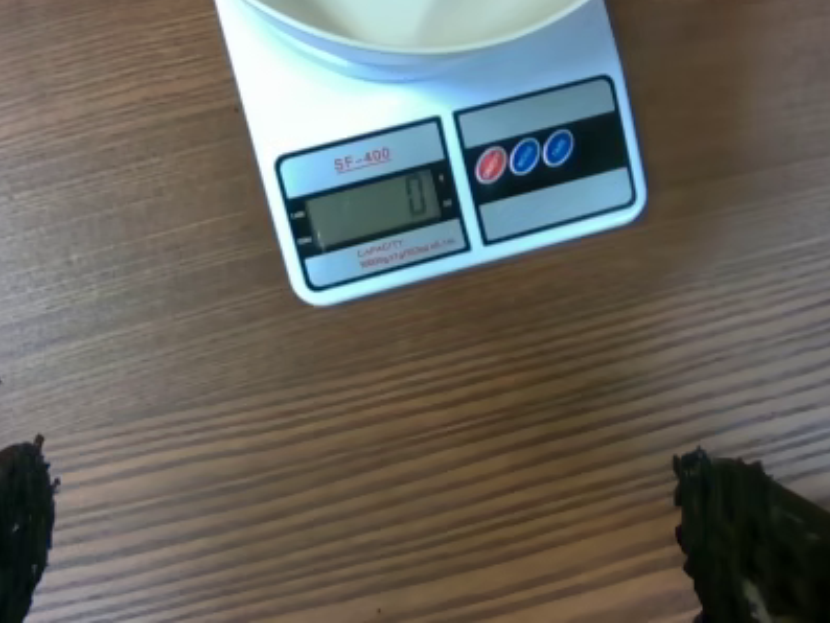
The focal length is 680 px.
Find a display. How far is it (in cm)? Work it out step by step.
Position in the image: (364, 212)
Edge pixels: (313, 226), (436, 192)
Apparent size = sqrt((436 - 313)^2 + (226 - 192)^2) = 128 px
True size: about 5.1 cm
Depth = focal length * true size / apparent size = 680 * 5.1 / 128 = 27.1 cm
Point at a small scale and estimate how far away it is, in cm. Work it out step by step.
Position in the image: (460, 166)
Edge pixels: (256, 149), (618, 54)
Apparent size = sqrt((618 - 256)^2 + (149 - 54)^2) = 374 px
True size: about 15.1 cm
Depth = focal length * true size / apparent size = 680 * 15.1 / 374 = 27.5 cm
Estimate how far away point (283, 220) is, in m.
0.267
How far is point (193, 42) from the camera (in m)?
0.284
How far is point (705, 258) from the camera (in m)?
0.301
